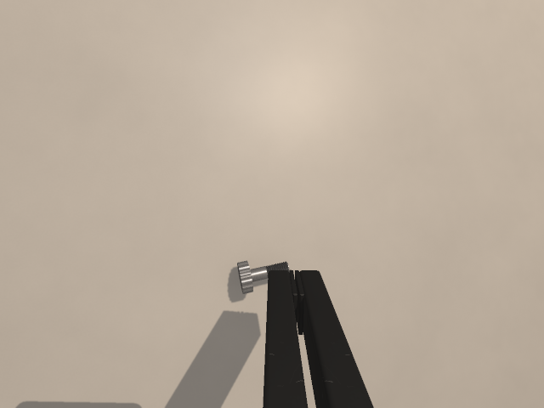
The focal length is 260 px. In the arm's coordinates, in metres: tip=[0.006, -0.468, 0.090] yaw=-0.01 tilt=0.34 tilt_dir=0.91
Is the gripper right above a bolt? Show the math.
Bolt: at (256, 274)
Going straight down, the gripper lands at: (274, 271)
Error right in the image: about -0.012 m
Error up in the image: about -0.001 m
Image right, in the arm's axes = (cos(yaw), sin(yaw)) = (cos(-0.01), sin(-0.01)) = (1.000, -0.010)
Image up, in the arm's axes = (-sin(yaw), cos(yaw)) = (0.010, 1.000)
Move = error right * image right + error up * image up = -0.012 * (1.000, -0.010) + (-0.001) * (0.010, 1.000) = (-0.012, -0.001) m
Goal = tip + move = (0.006, -0.468) + (-0.012, -0.001) = (-0.006, -0.469) m
Length of the move = sqrt((-0.012)^2 + (-0.001)^2) = 0.012 m
Lined up (within 0.02 m)? 0.012 < 0.02, so yes
